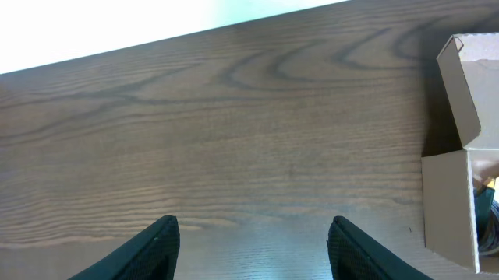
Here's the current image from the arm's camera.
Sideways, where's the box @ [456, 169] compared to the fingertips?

9.7 in to the right

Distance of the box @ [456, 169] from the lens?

about 11.9 in

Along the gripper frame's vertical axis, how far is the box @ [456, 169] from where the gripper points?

3.6 in down

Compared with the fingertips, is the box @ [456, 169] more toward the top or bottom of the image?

top

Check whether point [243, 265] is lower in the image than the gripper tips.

yes

